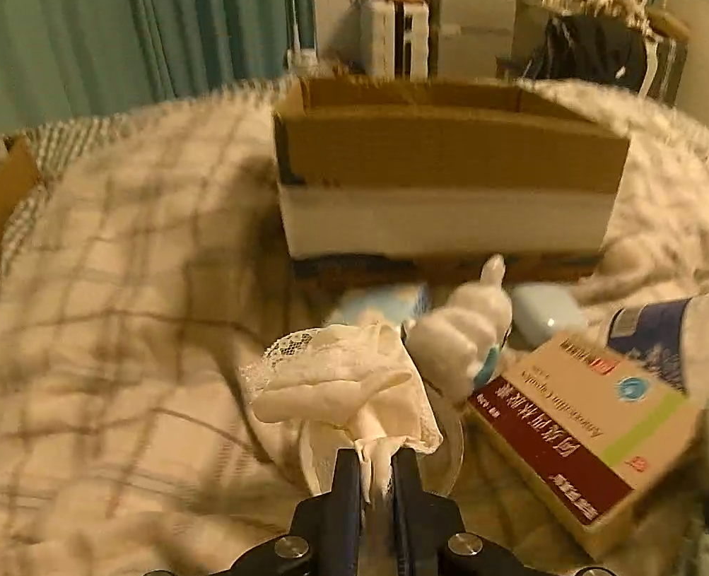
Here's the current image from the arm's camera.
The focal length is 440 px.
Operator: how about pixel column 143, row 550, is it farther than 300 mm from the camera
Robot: no
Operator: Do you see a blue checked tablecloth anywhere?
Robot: no
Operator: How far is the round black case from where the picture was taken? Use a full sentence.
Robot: I don't see any round black case in this image.
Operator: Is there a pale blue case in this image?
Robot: yes
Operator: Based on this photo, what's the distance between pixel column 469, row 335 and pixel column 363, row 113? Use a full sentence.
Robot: Measured point to point, pixel column 469, row 335 and pixel column 363, row 113 are 126 mm apart.
